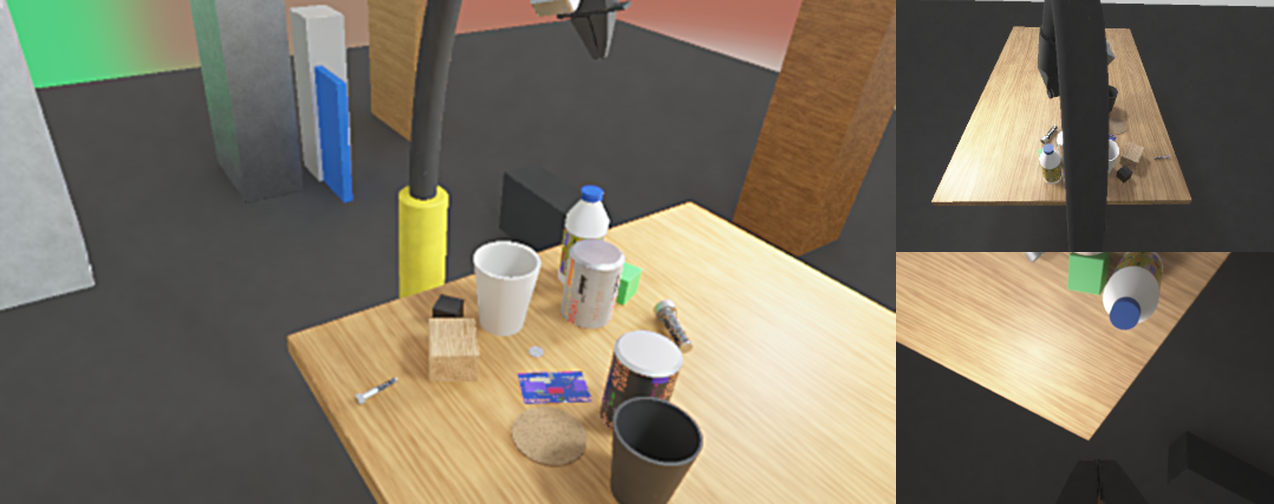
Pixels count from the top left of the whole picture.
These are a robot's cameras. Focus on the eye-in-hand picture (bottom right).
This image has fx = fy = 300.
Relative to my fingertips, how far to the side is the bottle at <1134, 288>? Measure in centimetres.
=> 5.2 centimetres to the right or so.
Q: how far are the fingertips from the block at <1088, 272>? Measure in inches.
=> Looks like 12.3 inches.
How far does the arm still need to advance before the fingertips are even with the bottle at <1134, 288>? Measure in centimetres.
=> I'd say 21.4 centimetres.
